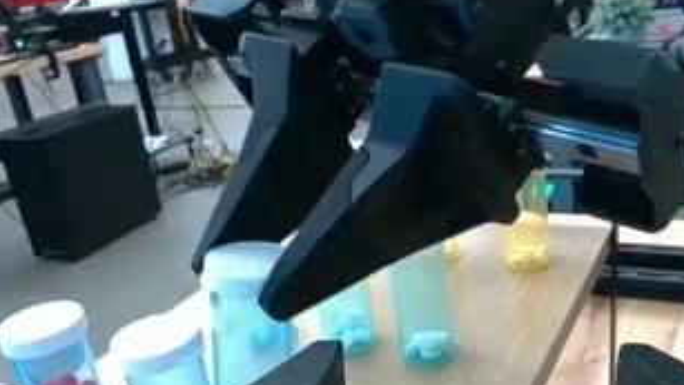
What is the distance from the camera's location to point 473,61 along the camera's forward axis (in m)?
0.225

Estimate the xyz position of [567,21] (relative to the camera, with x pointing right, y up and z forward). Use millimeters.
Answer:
(74, 56, 235)

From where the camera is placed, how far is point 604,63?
19.7cm

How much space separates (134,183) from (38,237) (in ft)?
1.545

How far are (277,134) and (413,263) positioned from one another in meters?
0.078

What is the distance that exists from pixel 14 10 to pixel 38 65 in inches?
19.96

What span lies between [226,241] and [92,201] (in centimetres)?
318.9

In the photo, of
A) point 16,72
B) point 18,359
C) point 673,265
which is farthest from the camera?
point 16,72

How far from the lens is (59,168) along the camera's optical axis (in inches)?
122.70

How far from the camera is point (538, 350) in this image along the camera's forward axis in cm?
28.4

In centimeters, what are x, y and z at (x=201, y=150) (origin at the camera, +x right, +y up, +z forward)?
(-80.2, 23.7, 437.6)

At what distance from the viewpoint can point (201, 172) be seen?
4.163 metres

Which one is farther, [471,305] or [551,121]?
[471,305]

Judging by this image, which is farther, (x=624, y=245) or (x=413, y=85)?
(x=624, y=245)

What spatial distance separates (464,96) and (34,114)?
409.4 cm

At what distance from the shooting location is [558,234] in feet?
1.267

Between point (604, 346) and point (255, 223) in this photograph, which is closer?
point (255, 223)

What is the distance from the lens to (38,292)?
117.13 inches

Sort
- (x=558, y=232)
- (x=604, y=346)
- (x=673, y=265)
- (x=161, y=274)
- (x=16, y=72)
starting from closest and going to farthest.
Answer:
(x=558, y=232)
(x=604, y=346)
(x=673, y=265)
(x=161, y=274)
(x=16, y=72)

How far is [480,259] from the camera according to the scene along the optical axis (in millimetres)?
375

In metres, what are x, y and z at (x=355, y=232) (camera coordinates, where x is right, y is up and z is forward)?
(0.004, -0.012, 0.212)

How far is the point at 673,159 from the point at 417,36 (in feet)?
0.288

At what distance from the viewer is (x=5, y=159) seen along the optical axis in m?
3.191
